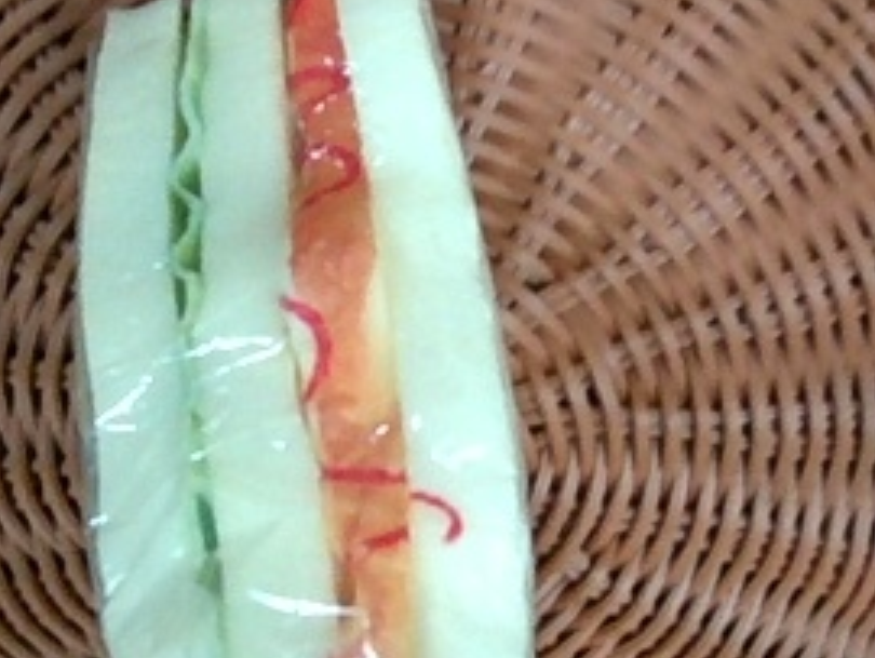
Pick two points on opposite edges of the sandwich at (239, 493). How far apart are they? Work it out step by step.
Actual size ≈ 4.9 cm
Edge pixels: (87, 510), (519, 464)
Size in pixels = sqrt((519 - 87)^2 + (510 - 464)^2) = 434 px
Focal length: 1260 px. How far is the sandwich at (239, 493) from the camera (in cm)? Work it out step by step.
Depth = focal length * actual size / size in pixels = 1260 * 4.9 / 434 = 14.2 cm
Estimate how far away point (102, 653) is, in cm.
22.7
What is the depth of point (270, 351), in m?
0.14
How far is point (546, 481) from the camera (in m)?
0.22
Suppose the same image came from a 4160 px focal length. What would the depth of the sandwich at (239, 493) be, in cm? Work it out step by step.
Depth = focal length * actual size / size in pixels = 4160 * 4.9 / 434 = 47.0 cm
